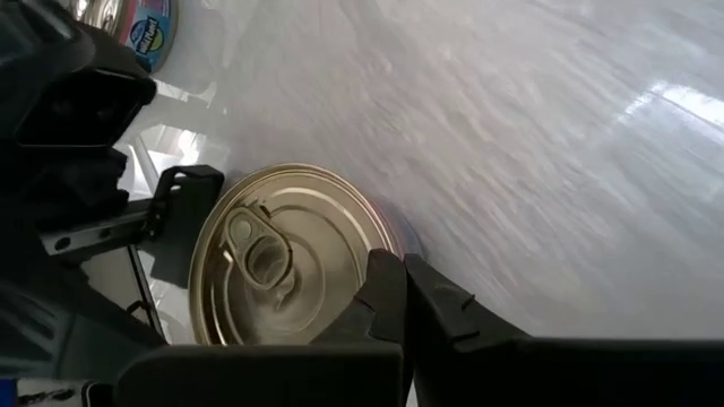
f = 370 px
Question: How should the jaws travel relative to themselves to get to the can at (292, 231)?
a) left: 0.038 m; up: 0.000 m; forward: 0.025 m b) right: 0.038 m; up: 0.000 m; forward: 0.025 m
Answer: a) left: 0.038 m; up: 0.000 m; forward: 0.025 m

